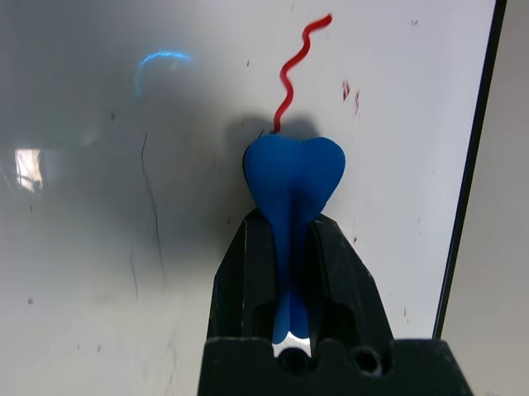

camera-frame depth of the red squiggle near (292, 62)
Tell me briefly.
About 11.8 centimeters.
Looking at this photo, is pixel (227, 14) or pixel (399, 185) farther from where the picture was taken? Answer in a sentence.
My answer is pixel (399, 185).
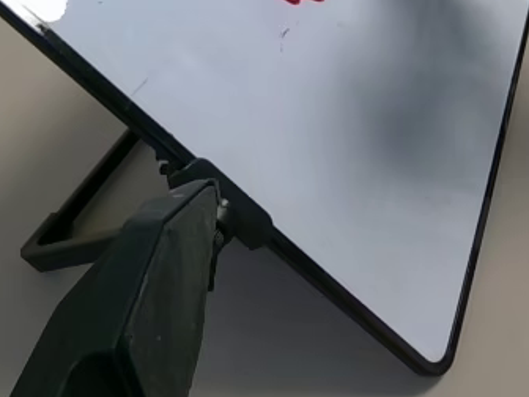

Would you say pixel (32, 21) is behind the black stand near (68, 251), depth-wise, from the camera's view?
No.
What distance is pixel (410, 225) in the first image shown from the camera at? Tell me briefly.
About 14.4 centimeters from the camera.
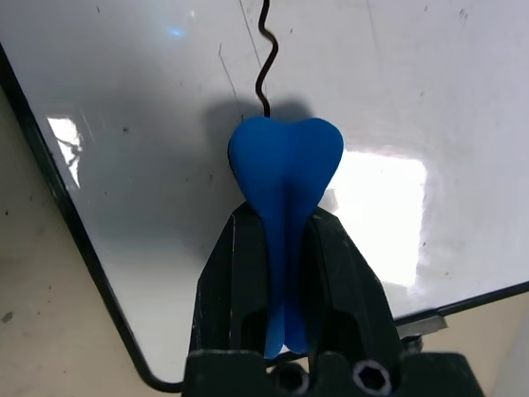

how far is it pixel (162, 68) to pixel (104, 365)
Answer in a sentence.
It's about 10.1 centimeters.
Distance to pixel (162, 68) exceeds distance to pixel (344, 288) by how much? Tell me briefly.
Close to 2.6 centimeters.
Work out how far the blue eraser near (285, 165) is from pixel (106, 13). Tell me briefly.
Straight line: 6.8 centimeters.
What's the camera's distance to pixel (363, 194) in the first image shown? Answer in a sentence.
The depth is 13.6 centimeters.
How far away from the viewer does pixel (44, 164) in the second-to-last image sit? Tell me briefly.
About 29.4 centimeters.
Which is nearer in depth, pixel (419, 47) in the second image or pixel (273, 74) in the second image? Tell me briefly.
pixel (273, 74) in the second image
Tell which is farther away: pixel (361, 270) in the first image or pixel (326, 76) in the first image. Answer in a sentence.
The farther one is pixel (326, 76) in the first image.
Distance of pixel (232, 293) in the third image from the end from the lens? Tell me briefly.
8.1 centimeters from the camera.
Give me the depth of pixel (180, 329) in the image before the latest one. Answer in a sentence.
Pixel (180, 329) in the image before the latest one sits about 10.3 centimeters away.
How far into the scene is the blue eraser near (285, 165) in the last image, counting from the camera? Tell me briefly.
About 10.7 centimeters.
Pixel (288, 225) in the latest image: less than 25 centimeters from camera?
Yes.
